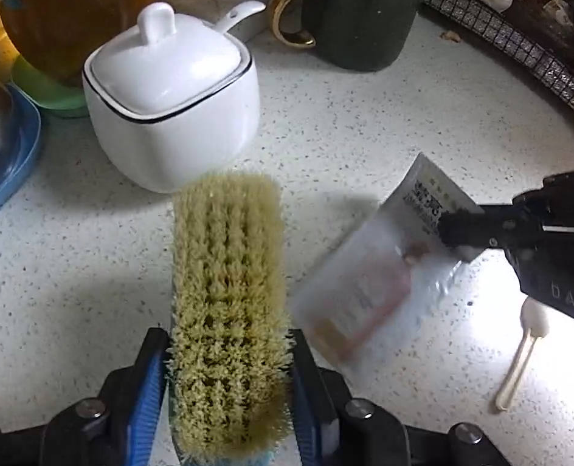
Is pixel (391, 348) in front of pixel (501, 112), as seen from the camera?
yes
How far is pixel (352, 332) from me, looking through this camera? Tell me briefly.
Somewhere near 7.2 inches.
Estimate the camera's range to the speckled white tabletop at pixel (71, 270). Tell me briefly.
6.9 inches, roughly.
Camera-to-pixel (247, 132) range? Tell me briefly.
About 7.8 inches.
Based on this photo, what's the distance between the speckled white tabletop at pixel (71, 270) and pixel (247, 132)? Tell me briefly.
It comes to 4.9 inches.
